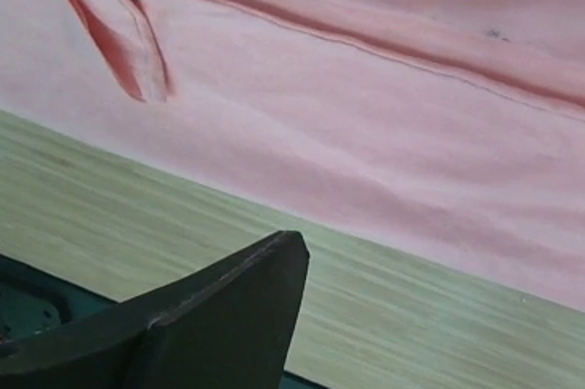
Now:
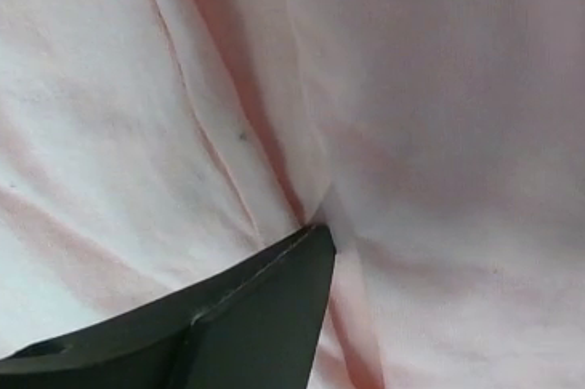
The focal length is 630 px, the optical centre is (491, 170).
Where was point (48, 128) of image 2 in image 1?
[206, 117]
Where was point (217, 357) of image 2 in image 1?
on the gripper
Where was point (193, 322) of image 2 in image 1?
on the gripper
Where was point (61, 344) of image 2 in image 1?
on the gripper
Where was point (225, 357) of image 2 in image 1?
on the gripper
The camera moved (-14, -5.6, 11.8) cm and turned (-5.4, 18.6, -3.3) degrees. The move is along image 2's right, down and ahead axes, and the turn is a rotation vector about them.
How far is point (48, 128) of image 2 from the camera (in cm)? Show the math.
Match in image 1: (206, 117)
Lens distortion: small
With the camera's turn undone = (206, 117) rotated by (5.4, -18.6, 3.3) degrees = (-96, 8)
Parallax in x = -96 − 48 = -144 px
Pixels from centre = -96 − 491 = -587 px
Depth = (focal length × move right − pixels from centre × move ahead) ÷ parallax = (630 × (-14) − (-587) × 11.8) ÷ (-144) = (-8820 − (-6926.6)) ÷ (-144) = -1893.4 ÷ (-144) = 13.1 cm
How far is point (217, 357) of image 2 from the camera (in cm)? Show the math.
Match in image 1: it moves with the camera, so can't triangulate
Estimated depth ≈ 9.0 cm
